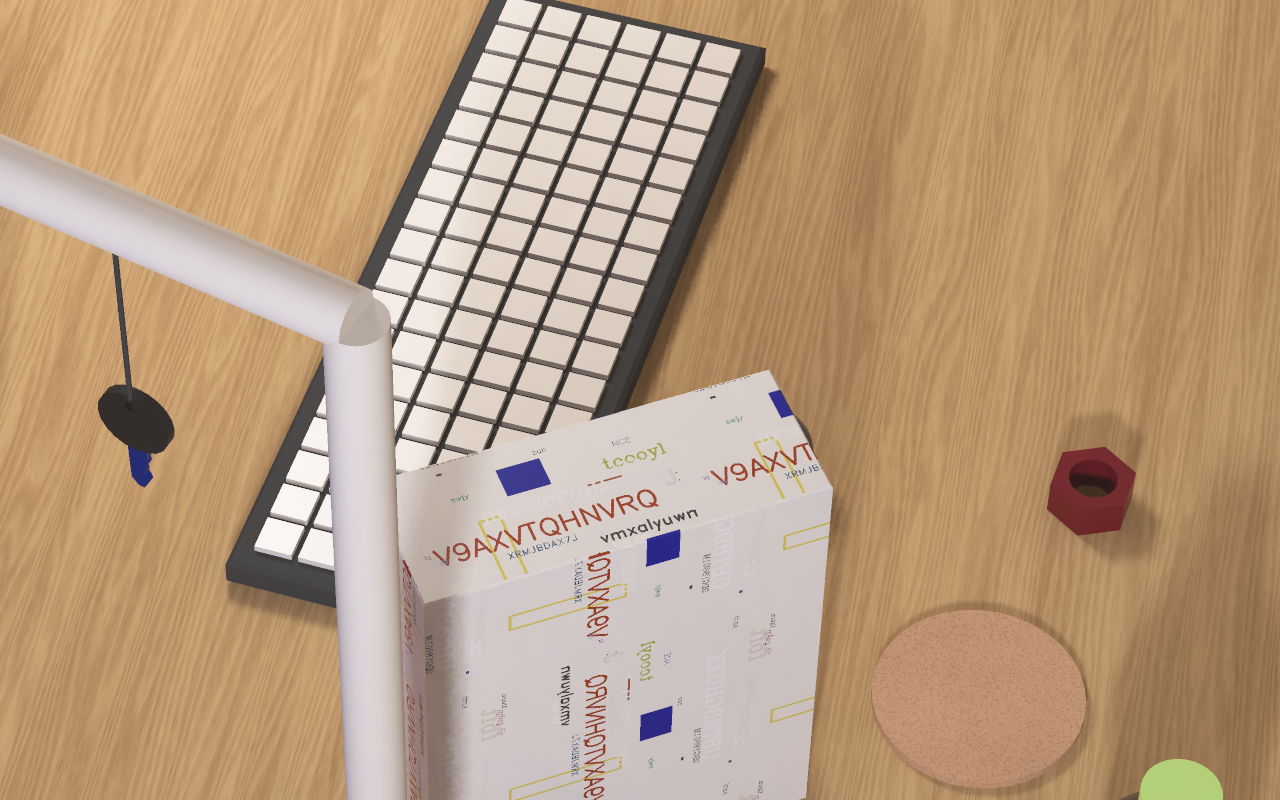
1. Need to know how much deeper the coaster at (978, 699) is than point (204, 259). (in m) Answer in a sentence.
The depth gap between point (204, 259) and the farther coaster at (978, 699) is 0.50 m.
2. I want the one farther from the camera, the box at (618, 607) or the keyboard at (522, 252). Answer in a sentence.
Comparing the keyboard at (522, 252) and the box at (618, 607), the more distant object is the keyboard.
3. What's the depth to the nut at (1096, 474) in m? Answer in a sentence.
From where the picture was taken, the nut at (1096, 474) is about 1.81 m away.
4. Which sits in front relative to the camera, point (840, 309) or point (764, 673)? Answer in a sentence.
Weighing point (840, 309) against point (764, 673) for camera distance, the nearer is point (764, 673).
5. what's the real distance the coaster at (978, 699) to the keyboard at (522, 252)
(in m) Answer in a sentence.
The straight-line distance between the coaster at (978, 699) and the keyboard at (522, 252) is 0.30 m.
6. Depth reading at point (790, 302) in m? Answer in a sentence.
Point (790, 302) sits 1.88 m from the camera.
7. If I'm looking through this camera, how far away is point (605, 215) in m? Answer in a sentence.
The distance between the lens and point (605, 215) is 1.89 m.
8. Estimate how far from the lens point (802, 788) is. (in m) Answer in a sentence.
From where the picture was taken, point (802, 788) is about 1.71 m away.
